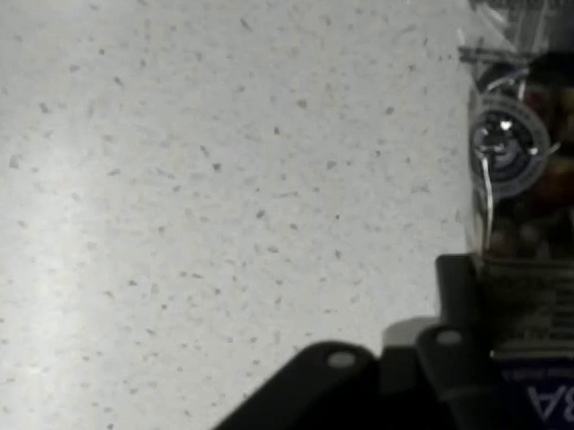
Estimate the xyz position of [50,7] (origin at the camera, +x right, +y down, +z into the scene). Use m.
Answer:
(-0.063, -0.056, 0.212)

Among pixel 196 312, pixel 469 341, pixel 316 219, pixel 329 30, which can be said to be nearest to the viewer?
pixel 469 341

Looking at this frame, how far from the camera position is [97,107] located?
224 mm

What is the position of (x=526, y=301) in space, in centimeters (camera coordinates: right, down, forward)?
(4.7, 1.7, 14.0)

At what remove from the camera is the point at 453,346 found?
0.395ft

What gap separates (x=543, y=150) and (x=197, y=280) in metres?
0.15

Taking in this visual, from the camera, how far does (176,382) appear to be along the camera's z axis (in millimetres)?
270

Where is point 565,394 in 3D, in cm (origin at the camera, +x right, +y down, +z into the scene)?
(5.8, 3.8, 14.7)

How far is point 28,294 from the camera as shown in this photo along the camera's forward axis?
257 millimetres

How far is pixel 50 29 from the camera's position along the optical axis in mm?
215

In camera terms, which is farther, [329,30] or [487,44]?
[329,30]

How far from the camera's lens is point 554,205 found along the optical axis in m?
0.13

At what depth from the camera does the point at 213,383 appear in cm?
26.9

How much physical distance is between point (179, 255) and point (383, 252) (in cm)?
6.5

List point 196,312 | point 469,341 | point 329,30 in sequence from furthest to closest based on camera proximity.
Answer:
point 196,312
point 329,30
point 469,341

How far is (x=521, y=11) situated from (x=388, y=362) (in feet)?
0.21

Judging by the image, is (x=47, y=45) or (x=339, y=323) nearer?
(x=47, y=45)

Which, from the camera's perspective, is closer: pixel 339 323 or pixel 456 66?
pixel 456 66

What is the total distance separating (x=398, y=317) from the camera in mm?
249

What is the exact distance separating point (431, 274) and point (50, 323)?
5.06 inches

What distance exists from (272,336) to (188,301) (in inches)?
1.21

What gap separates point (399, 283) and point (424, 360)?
4.97 inches

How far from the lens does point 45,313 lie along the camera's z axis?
260 millimetres
